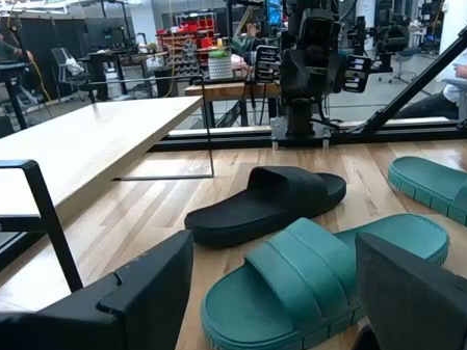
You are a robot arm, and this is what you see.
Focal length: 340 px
the black slide seen at column 289, row 193 distance from fingertips ... 33.5 centimeters.
the teal slide seen at column 284, row 301 distance from fingertips ... 17.0 centimeters.
